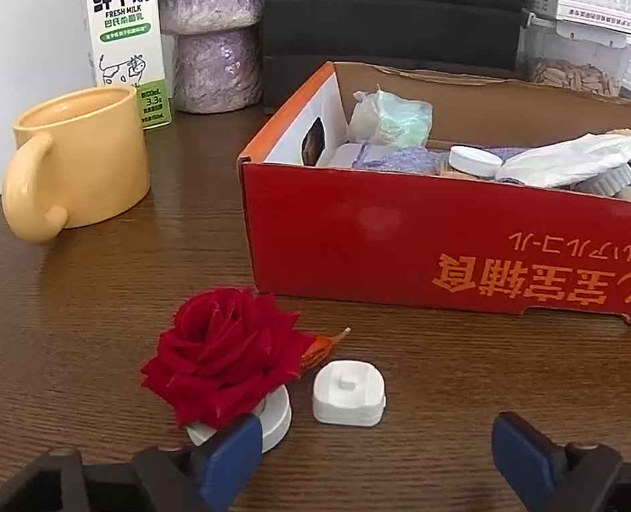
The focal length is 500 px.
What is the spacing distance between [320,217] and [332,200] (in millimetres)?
10

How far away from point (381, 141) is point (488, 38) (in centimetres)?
20.5

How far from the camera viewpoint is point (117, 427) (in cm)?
18.1

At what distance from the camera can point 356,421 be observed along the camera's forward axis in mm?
178

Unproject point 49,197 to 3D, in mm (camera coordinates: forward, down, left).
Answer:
(303, -42, 180)

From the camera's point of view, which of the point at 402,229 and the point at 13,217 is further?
the point at 13,217

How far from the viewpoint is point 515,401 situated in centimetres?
18.4

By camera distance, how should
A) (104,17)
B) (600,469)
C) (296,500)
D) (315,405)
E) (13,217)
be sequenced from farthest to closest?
(104,17)
(13,217)
(315,405)
(296,500)
(600,469)

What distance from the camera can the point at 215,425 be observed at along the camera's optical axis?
15.8cm

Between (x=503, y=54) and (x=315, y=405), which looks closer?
(x=315, y=405)

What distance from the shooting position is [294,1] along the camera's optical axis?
45.8 cm

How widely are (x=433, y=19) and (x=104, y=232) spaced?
357mm

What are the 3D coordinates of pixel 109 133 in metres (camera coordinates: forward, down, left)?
(0.306, -0.082, 0.137)

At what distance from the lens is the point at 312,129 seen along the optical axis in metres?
0.315

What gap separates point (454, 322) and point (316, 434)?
0.089 meters

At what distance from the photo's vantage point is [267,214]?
221 mm

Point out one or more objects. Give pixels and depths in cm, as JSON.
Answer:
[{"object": "rose", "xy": [226, 360], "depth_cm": 16.4}]

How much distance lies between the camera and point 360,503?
0.497 feet
